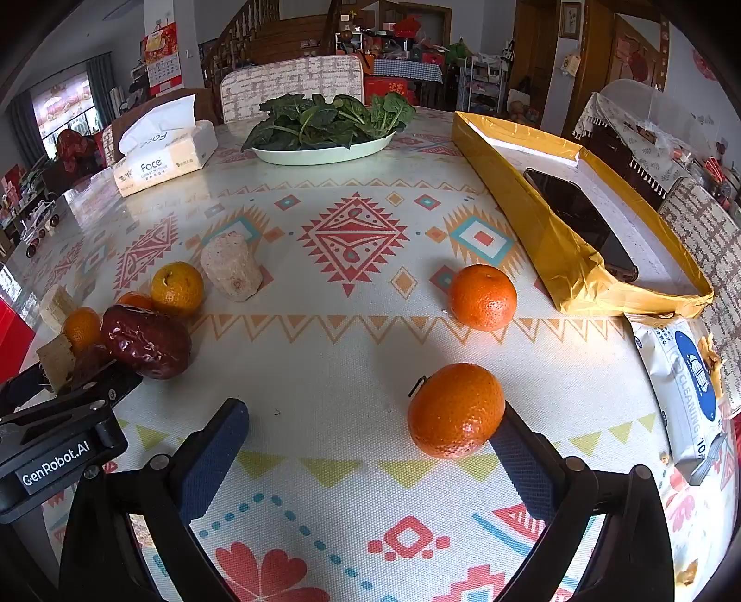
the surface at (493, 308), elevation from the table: 0.8 in.
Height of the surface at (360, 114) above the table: 1.9 in.
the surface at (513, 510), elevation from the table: 0.0 in.
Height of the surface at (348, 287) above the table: 0.0 in.
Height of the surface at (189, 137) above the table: 2.0 in.
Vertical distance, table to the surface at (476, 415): 1.3 in.
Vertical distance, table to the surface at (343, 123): 1.8 in.
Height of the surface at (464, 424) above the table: 1.3 in.
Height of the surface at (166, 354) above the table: 0.9 in.
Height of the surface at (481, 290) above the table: 1.0 in.
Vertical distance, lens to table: 4.7 in.
